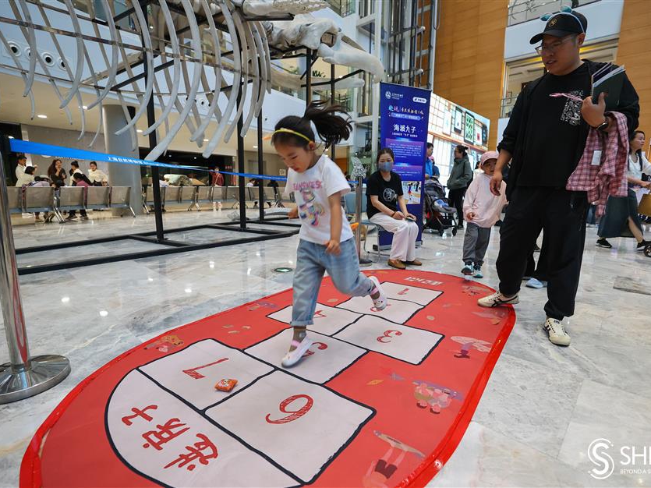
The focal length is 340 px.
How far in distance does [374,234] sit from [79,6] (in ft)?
23.2

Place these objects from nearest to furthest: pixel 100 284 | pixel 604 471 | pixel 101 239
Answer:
pixel 604 471 → pixel 100 284 → pixel 101 239

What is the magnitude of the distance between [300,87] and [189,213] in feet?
20.0

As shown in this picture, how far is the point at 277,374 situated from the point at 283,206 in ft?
40.0

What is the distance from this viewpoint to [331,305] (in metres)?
2.50

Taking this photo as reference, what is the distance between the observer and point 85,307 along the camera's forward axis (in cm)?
244

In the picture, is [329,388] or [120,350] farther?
[120,350]

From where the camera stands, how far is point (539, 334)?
2053 millimetres

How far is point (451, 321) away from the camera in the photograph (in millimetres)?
2218

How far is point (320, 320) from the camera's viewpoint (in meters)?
2.23

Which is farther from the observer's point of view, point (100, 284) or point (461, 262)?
point (461, 262)

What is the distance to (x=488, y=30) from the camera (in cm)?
1515

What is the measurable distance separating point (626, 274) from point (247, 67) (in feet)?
15.1

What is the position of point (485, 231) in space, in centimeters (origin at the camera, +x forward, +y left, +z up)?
(329, -157, 13)

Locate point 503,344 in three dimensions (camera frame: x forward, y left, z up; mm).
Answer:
(1913, -1013, -571)

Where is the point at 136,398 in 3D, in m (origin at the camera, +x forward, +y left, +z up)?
(1.38, 0.78, -0.64)

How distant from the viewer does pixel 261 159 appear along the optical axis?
640cm

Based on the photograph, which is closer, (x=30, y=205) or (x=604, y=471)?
(x=604, y=471)

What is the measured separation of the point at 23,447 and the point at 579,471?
1.82 meters

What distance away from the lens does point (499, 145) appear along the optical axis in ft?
7.62

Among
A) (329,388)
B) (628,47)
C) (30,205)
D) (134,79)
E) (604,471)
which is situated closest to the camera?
(604,471)

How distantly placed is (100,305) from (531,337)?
292 cm

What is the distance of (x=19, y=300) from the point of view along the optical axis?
1.50 meters
